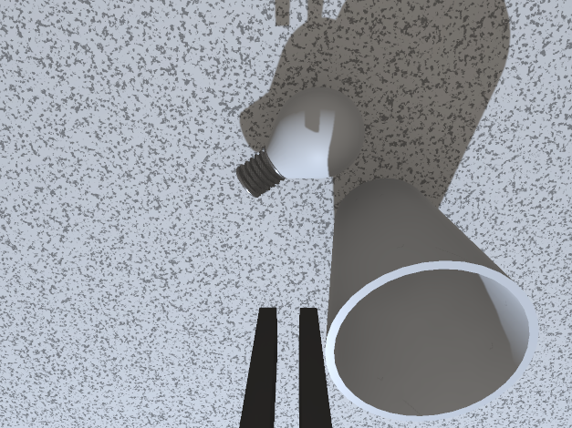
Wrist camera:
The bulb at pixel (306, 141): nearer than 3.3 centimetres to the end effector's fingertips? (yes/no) no
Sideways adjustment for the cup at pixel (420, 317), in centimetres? Best guess: 5.9 centimetres to the right.
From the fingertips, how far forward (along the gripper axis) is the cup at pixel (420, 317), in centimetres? About 5.1 centimetres along the axis.
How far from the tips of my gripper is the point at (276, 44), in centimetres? About 12.2 centimetres from the point at (276, 44).
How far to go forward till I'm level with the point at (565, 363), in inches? Estimated 3.7 inches.
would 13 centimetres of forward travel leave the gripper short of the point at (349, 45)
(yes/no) no
